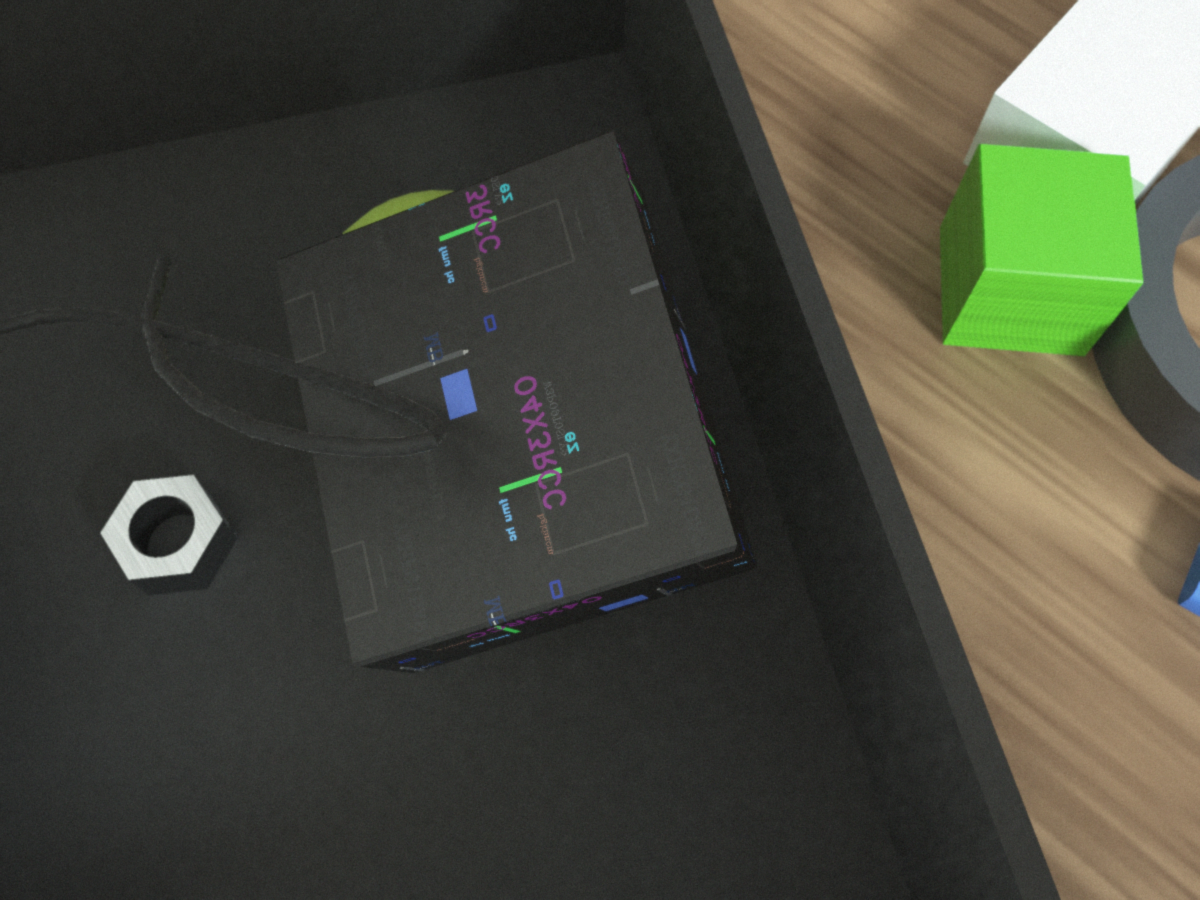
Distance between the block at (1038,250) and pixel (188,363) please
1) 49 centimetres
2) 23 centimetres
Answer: 2
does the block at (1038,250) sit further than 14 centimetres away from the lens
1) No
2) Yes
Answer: 2
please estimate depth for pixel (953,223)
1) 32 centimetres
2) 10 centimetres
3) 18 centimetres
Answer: 1
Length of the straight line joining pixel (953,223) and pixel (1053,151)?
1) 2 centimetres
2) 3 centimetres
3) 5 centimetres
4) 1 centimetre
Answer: 2
